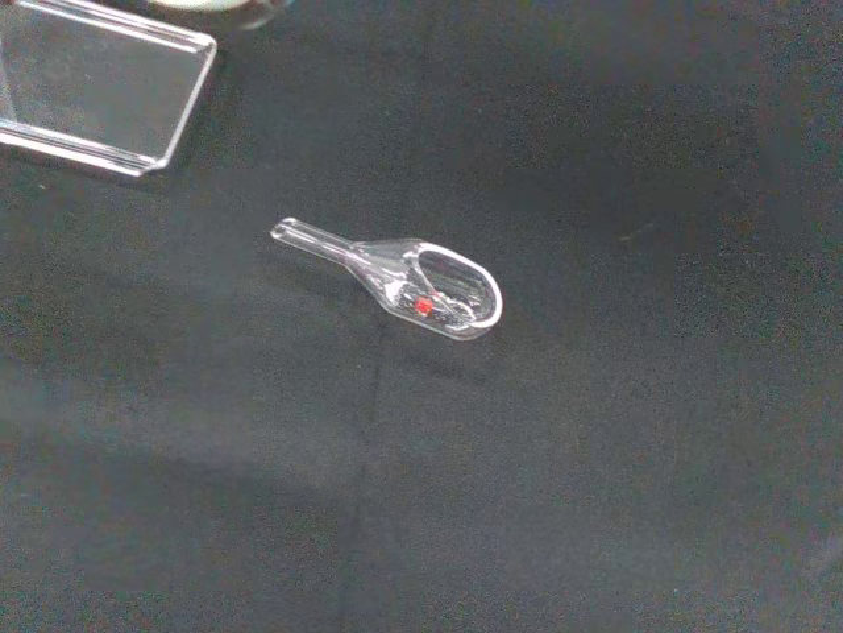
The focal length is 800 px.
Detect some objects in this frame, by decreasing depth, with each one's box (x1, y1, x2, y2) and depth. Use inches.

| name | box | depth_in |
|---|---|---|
| clear plastic tray | [0, 0, 216, 175] | 15.5 |
| clear glass scoop | [271, 218, 502, 340] | 14.5 |

